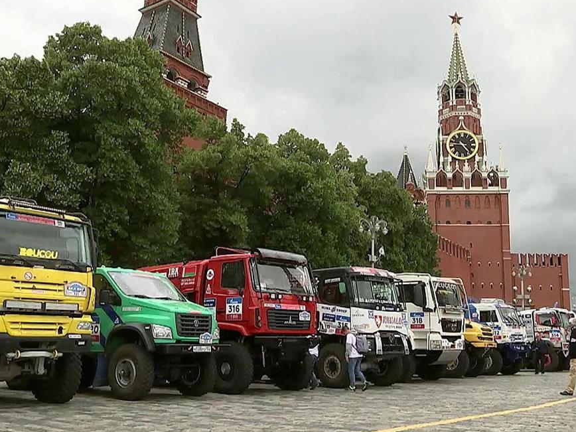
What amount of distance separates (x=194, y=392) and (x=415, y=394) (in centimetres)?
510

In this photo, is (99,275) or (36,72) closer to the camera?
(99,275)

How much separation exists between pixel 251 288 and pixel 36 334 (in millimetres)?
5371

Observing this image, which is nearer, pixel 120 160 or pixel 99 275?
pixel 99 275

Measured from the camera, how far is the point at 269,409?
1262 cm

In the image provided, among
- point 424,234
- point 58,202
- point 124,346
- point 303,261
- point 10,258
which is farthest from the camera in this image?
point 424,234

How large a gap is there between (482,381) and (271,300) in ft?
30.6

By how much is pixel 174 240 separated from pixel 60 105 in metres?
6.08

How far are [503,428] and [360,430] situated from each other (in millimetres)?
2078

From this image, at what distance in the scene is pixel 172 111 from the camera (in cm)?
2691

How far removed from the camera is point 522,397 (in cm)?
1615

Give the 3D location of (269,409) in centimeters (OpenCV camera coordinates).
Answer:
(-32, 330, 1273)

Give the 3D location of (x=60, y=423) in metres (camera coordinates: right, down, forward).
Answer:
(-3.15, 2.86, 10.21)

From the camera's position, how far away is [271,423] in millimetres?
10692

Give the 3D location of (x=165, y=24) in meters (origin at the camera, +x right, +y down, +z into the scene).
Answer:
(-10.50, -16.45, 63.93)

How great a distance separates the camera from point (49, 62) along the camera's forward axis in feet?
83.7

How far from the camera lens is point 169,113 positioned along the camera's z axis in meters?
27.0

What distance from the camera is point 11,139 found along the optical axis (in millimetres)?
24546

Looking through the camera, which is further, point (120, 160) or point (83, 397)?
point (120, 160)

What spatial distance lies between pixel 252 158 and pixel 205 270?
55.6ft

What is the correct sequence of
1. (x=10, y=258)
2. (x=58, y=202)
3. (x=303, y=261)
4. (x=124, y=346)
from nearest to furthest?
(x=10, y=258), (x=124, y=346), (x=303, y=261), (x=58, y=202)

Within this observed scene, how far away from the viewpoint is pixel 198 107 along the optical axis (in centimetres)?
5468

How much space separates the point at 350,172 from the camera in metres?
48.9
